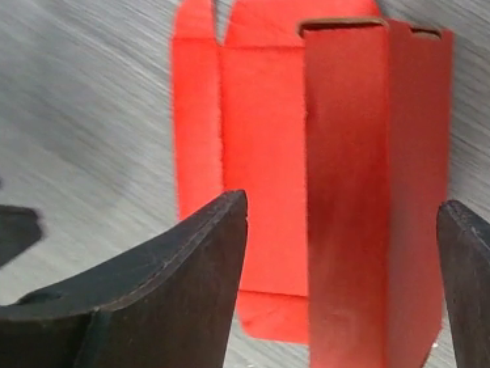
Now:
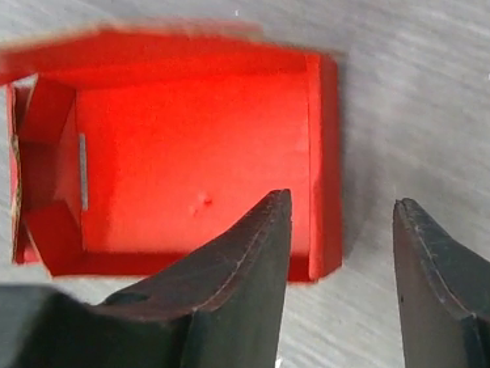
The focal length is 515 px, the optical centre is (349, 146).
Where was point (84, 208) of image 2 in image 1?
hidden
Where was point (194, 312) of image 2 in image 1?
on the gripper
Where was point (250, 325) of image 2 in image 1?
on the gripper
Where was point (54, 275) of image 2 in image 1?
hidden
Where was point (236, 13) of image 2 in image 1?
hidden
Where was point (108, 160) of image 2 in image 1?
hidden
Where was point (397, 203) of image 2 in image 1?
on the gripper
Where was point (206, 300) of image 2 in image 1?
on the gripper
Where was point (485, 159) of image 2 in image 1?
out of view
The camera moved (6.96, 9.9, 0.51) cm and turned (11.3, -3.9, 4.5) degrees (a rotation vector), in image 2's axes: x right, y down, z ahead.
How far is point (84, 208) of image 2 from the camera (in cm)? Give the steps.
In image 1: hidden, so can't triangulate
Estimated depth ~ 23.4 cm
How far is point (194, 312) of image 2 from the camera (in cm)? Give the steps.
In image 1: it moves with the camera, so can't triangulate
Estimated depth ~ 6.5 cm
